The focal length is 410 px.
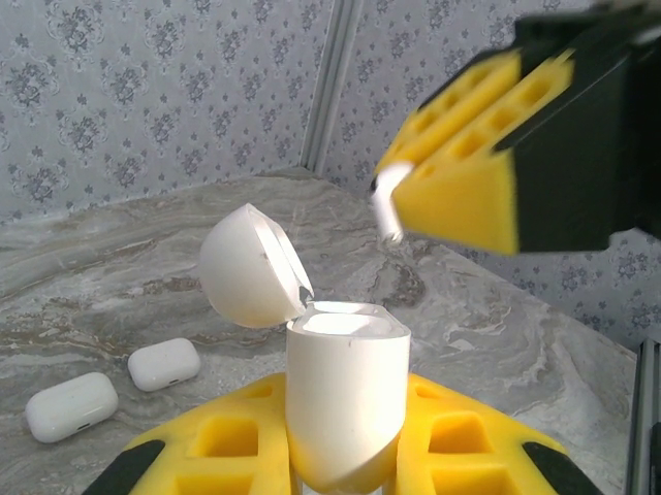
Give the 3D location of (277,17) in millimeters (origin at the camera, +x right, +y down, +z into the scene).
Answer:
(-88, -399, 696)

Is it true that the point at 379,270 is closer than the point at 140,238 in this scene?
No

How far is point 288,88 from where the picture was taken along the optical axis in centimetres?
80.1

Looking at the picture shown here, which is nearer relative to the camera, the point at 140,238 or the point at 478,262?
the point at 140,238

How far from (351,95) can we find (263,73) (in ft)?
0.680

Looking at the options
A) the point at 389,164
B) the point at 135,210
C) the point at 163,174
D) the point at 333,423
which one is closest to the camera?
the point at 333,423

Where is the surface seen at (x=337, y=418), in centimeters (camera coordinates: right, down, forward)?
(0.1, 2.6, 6.1)

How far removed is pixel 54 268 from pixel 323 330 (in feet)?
1.644

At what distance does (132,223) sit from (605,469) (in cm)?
63.7

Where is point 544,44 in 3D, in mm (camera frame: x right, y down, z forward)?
(62, -58, 114)

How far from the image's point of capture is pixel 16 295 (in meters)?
0.411

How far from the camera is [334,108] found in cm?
88.8

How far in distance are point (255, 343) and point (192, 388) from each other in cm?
8.4

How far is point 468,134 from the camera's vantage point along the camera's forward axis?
10.9cm

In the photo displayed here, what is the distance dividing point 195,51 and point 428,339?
1.761ft

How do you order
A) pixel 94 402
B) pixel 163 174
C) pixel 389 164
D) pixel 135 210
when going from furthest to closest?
pixel 163 174, pixel 135 210, pixel 94 402, pixel 389 164

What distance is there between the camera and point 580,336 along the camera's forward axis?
0.597 metres

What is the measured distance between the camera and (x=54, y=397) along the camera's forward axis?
1.034 feet

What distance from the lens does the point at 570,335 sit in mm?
594

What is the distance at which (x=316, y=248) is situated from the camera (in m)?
0.633

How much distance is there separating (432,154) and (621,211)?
54 mm

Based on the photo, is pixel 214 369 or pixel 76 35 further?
pixel 76 35

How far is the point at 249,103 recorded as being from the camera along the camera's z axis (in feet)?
2.432
